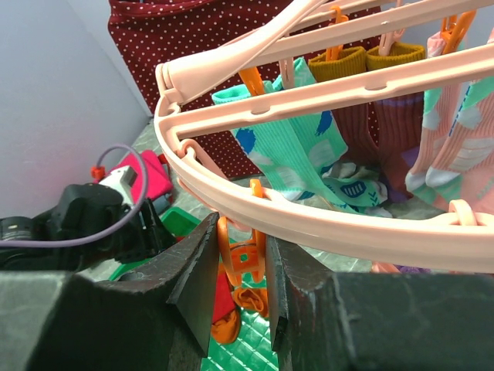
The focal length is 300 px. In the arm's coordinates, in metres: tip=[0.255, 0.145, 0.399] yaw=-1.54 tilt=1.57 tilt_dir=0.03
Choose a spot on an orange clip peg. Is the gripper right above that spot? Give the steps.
Orange clip peg: at (245, 259)
Going straight down, the gripper lands at: (242, 221)
Gap right in the picture ≈ -0.001 m
Gap up in the picture ≈ -0.017 m
Picture right, in the arm's axes = (cos(yaw), sin(yaw)) = (cos(-1.54), sin(-1.54)) = (0.031, -1.000)
Picture up, in the arm's axes = (-sin(yaw), cos(yaw)) = (1.000, 0.031)
Move = gap right × picture right + gap up × picture up = -0.001 × (0.031, -1.000) + (-0.017) × (1.000, 0.031) = (-0.017, 0.000) m
New position = tip + move = (0.255, 0.145) + (-0.017, 0.000) = (0.238, 0.145) m
Distance to move = √((-0.017)² + 0.000²) = 0.017 m
Lined up (within 0.02 m)? 0.017 < 0.02, so yes
